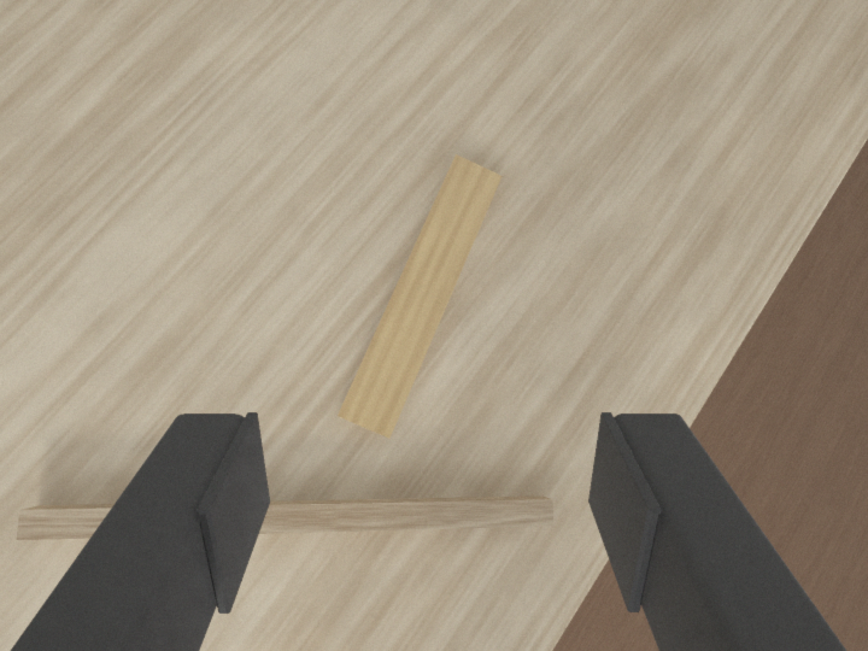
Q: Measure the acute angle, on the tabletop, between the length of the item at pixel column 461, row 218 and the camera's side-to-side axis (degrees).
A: 67
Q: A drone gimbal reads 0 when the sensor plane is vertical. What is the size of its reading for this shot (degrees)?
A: 77
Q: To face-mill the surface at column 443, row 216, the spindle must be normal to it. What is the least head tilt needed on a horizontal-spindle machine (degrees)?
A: 90
